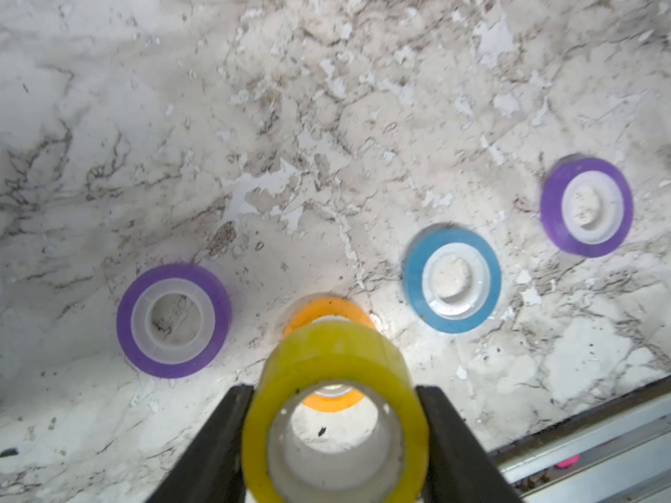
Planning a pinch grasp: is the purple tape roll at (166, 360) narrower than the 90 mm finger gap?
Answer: Yes
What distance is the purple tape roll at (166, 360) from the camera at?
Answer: ~162 mm
